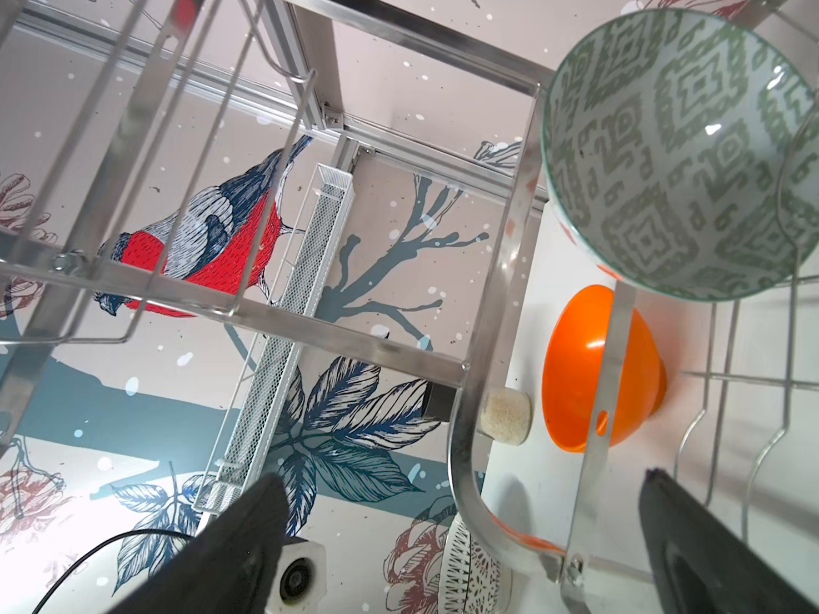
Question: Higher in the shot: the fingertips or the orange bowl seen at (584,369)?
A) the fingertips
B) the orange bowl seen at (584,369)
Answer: B)

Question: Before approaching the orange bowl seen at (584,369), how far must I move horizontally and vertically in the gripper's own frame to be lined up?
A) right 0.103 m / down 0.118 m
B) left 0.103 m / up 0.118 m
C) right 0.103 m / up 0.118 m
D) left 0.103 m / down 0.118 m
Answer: A)

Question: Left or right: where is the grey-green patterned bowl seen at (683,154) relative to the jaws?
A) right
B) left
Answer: A)

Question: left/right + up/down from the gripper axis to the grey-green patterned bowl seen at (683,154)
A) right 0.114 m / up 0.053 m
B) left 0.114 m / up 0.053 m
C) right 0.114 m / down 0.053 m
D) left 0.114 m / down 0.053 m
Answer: A)

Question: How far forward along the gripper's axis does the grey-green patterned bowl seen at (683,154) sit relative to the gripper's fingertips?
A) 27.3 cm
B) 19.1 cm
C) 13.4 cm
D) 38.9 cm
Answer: C)

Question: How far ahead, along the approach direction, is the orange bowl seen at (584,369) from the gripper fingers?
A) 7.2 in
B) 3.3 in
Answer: A)

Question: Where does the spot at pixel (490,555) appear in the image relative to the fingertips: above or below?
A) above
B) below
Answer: B)

